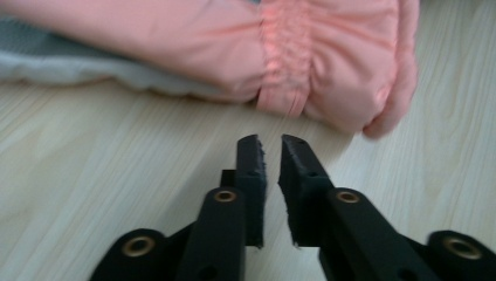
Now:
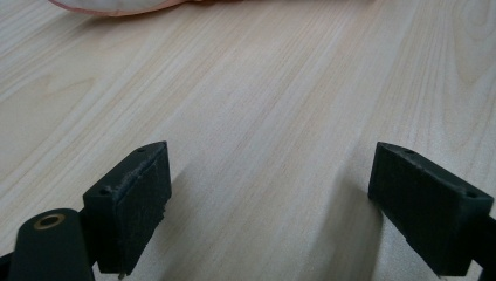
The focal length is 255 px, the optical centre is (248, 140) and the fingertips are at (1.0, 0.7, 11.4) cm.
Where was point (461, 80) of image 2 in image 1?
[426, 194]
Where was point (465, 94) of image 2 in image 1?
[429, 207]
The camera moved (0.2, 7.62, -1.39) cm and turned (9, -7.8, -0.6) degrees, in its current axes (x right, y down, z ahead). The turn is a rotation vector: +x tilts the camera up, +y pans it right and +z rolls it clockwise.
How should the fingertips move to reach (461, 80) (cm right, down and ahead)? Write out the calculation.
In image 1: (426, 194)
Lens distortion: small
Corrected for the turn = (426, 194) rotated by (-9, 7.8, 0.6) degrees = (494, 250)
Shift in y = 250 - 80 = 170 px
Pixels from centre = 250 - 140 = 110 px
Depth = (focal length * move down - pixels from centre * move ahead) / shift = (255 * 7.62 - 110 * (-1.39)) / 170 = (1943.1 - (-152.9)) / 170 = 2096 / 170 = 12.3 cm
Right of the camera ~ 10.4 cm
Down from the camera ~ -3.0 cm
From the fingertips = (right, down, depth) - fingertips = (10.4, -3.0, 12.3) - (1.0, 0.7, 11.4) = (9.4, -3.7, 0.9) cm
Between the fingers? no
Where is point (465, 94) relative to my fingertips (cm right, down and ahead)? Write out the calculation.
In image 1: (429, 207)
Lens distortion: small
Corrected for the turn = (429, 207) rotated by (-9, 7.8, 0.6) degrees = (500, 266)
Shift in y = 266 - 94 = 172 px
Pixels from centre = 266 - 140 = 126 px
Depth = (focal length * move down - pixels from centre * move ahead) / shift = (255 * 7.62 - 126 * (-1.39)) / 172 = (1943.1 - (-175.14)) / 172 = 2118.24 / 172 = 12.3 cm
Right of the camera ~ 10.6 cm
Down from the camera ~ -2.3 cm
From the fingertips = (right, down, depth) - fingertips = (10.6, -2.3, 12.3) - (1.0, 0.7, 11.4) = (9.6, -3.0, 0.9) cm
Between the fingers? no
